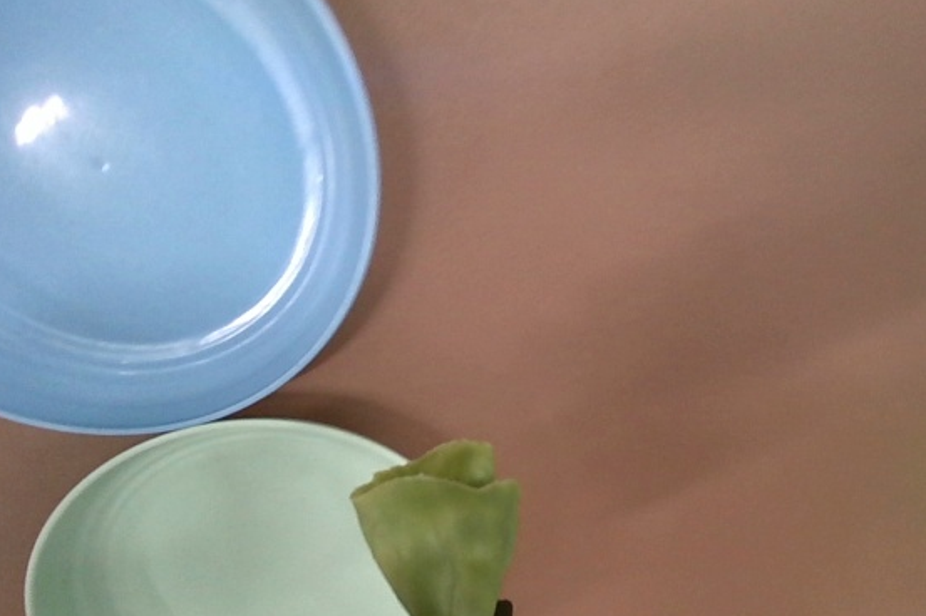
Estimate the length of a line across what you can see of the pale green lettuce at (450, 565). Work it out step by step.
True size: about 2.9 cm
Edge pixels: (398, 597), (518, 524)
Size in the image = sqrt((518 - 398)^2 + (597 - 524)^2) = 140 px
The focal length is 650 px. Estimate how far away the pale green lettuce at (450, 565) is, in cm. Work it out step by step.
Distance = focal length * true size / size in the image = 650 * 2.9 / 140 = 13.5 cm
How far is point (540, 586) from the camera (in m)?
0.35
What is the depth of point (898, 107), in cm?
28.8
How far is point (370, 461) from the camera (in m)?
0.29
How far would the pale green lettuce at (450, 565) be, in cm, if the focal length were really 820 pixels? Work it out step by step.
Distance = focal length * true size / size in the image = 820 * 2.9 / 140 = 17.0 cm
